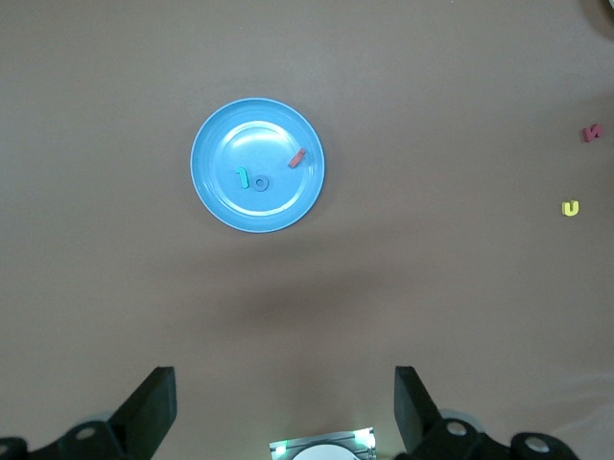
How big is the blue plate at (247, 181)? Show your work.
Real size: about 19.6 cm
Edge pixels: (258, 99), (258, 232)
Apparent size = 232 - 99 = 133 px
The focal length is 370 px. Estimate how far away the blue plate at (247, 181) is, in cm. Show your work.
Distance = focal length * real size / apparent size = 370 * 19.6 / 133 = 54.5 cm
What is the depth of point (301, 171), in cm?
57.1
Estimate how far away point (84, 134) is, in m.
0.55
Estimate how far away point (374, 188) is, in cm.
59.0
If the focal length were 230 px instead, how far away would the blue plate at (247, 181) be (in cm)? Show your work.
Distance = focal length * real size / apparent size = 230 * 19.6 / 133 = 33.9 cm
